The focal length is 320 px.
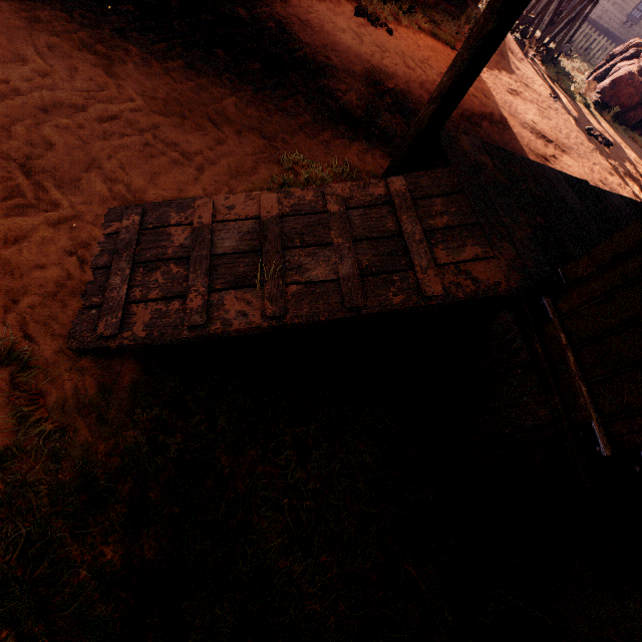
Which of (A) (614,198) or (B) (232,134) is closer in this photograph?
(B) (232,134)

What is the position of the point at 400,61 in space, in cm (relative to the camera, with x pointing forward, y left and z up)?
(590, -147, 476)

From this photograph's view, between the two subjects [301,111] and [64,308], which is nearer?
[64,308]

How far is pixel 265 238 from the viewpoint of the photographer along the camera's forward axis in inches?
78.8

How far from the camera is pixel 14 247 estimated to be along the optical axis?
1850 millimetres

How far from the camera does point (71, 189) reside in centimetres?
219

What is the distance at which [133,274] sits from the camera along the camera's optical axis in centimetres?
192

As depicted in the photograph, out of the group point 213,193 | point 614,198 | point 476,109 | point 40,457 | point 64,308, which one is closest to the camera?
point 40,457

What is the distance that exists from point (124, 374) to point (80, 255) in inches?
33.1

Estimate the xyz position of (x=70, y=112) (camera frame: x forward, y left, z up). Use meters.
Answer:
(2.51, 1.95, 1.62)

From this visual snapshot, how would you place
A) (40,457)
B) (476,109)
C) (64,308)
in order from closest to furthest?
(40,457) < (64,308) < (476,109)

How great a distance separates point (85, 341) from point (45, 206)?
104 cm

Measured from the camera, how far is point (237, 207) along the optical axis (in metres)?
2.16

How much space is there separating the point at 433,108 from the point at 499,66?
365 inches

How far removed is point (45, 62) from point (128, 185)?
1.46 meters

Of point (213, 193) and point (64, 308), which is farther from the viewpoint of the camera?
point (213, 193)

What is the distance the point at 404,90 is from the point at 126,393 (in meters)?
6.04

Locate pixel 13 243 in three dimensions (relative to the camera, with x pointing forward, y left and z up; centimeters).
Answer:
(188, 180, 45)

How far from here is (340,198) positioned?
215 centimetres

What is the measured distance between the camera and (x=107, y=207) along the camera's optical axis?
2.21 m

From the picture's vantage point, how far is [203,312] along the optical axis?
1.76m

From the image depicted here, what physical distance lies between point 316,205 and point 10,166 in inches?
78.3

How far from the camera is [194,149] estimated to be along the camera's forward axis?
2783mm
